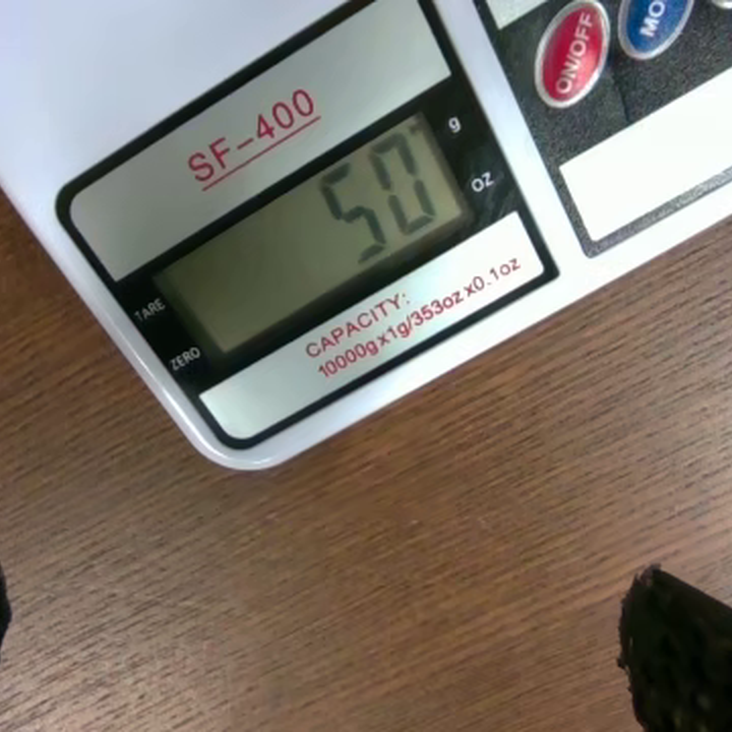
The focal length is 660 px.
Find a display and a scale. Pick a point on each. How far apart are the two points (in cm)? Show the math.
Display: at (381, 204), depth ~ 11.0 cm
Scale: at (328, 184), depth ~ 10.9 cm
Gap across the image ~ 0.9 cm
Depth gap = 11.0 - 10.9 = 0.1 cm
Distance = sqrt(gap across the image**2 + depth gap**2) = sqrt(0.9**2 + 0.1**2) = 0.9 cm
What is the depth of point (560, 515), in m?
0.144
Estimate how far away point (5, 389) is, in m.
0.139
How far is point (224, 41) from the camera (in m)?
0.101
